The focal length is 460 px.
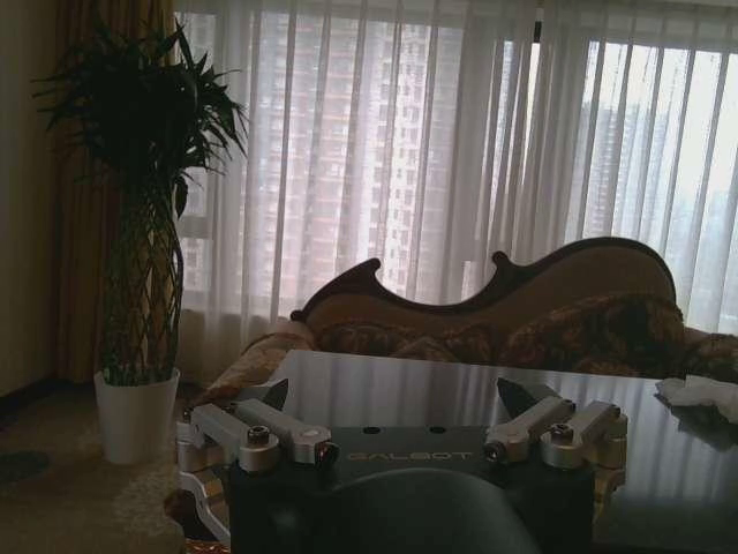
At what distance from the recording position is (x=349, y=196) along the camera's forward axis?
2506 mm

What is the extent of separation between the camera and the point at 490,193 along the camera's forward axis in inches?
99.35

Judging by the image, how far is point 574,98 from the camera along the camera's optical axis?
2.496 metres

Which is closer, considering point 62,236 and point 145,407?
point 145,407

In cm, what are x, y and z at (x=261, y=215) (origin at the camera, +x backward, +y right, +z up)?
(-251.3, -59.4, 36.8)

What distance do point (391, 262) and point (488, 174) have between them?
28.46 inches

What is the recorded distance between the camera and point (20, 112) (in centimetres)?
209.8

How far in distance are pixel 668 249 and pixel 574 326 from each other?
126.9 centimetres

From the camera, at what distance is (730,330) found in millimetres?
2578

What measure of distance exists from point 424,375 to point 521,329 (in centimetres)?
124.4

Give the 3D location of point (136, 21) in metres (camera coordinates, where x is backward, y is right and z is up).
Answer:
(-2.258, -1.159, 1.302)

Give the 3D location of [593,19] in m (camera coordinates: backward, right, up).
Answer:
(-2.454, 1.225, 1.432)

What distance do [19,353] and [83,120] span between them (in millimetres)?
1252

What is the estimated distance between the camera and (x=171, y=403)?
1905 mm

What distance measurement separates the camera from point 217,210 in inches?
99.32

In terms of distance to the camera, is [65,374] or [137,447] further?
[65,374]

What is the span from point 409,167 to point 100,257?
1.697m

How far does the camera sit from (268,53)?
2430 millimetres

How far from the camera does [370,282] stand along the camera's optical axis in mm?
1978

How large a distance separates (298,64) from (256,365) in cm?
180.4

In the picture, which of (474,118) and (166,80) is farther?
(474,118)
